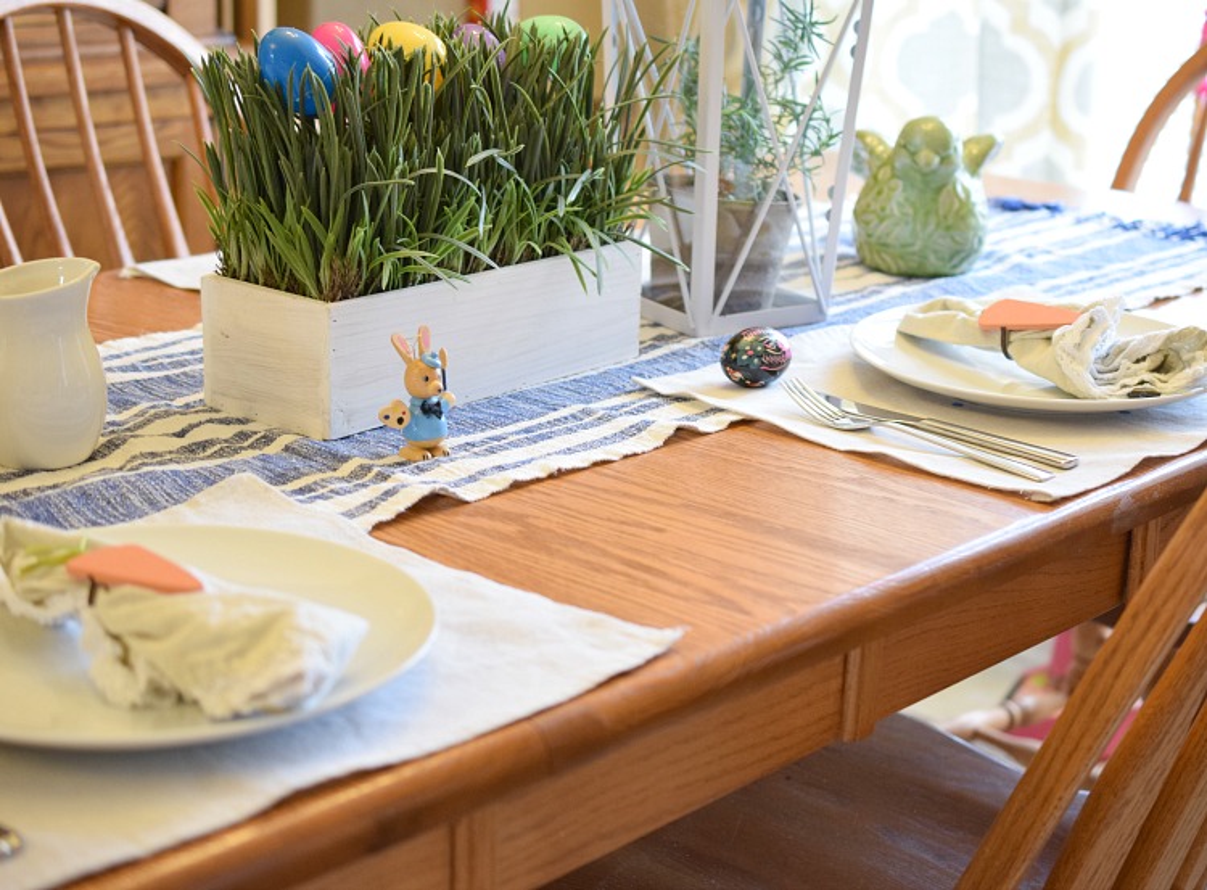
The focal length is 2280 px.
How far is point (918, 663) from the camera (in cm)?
141.7
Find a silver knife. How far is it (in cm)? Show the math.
Location: (961, 435)
Edges: (823, 393), (1077, 461)
Apparent size = sqrt((1077 - 823)^2 + (461 - 393)^2) = 263 px
Actual size: about 18.0 cm
Distance = focal length * actual size / apparent size = 2280 * 18.0 / 263 = 156.0 cm
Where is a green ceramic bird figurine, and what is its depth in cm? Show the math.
Location: (921, 200)
Edges: (908, 274), (937, 118)
Apparent size = sqrt((937 - 908)^2 + (274 - 118)^2) = 159 px
Actual size: about 14.2 cm
Distance = focal length * actual size / apparent size = 2280 * 14.2 / 159 = 203.6 cm
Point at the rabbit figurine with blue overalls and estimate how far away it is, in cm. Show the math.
Location: (422, 399)
Edges: (420, 327), (422, 459)
Apparent size = sqrt((422 - 420)^2 + (459 - 327)^2) = 132 px
Actual size: about 8.8 cm
Distance = focal length * actual size / apparent size = 2280 * 8.8 / 132 = 152.0 cm
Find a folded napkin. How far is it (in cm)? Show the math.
Location: (216, 647)
Edges: (81, 644), (354, 651)
Apparent size = sqrt((354 - 81)^2 + (651 - 644)^2) = 273 px
Actual size: about 13.8 cm
Distance = focal length * actual size / apparent size = 2280 * 13.8 / 273 = 115.3 cm
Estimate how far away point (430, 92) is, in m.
1.579
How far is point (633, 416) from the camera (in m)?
1.633
